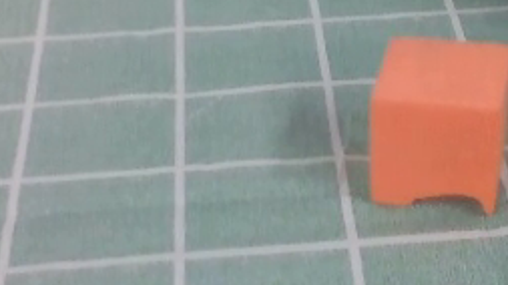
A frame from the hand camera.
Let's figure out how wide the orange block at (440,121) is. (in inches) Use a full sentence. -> The width of the orange block at (440,121) is 1.5 inches.
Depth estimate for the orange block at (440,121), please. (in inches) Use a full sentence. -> From where the picture was taken, the orange block at (440,121) is about 13.0 inches away.
